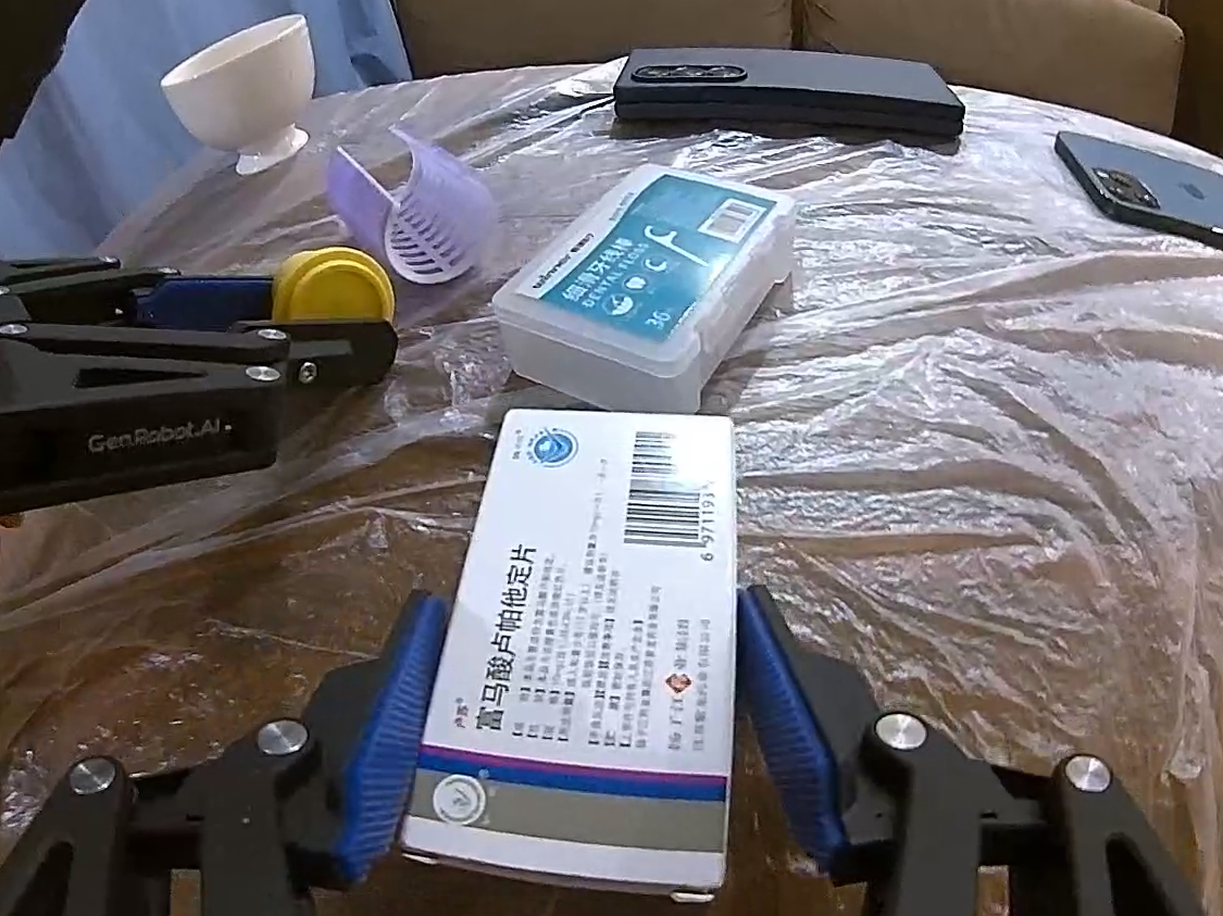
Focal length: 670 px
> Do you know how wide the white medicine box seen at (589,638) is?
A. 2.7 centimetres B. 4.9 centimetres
B. 4.9 centimetres
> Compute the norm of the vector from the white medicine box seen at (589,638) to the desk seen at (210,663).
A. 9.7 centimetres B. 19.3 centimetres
A. 9.7 centimetres
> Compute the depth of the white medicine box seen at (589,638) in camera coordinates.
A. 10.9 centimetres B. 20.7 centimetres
A. 10.9 centimetres
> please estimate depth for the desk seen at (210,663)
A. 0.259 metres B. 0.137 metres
B. 0.137 metres
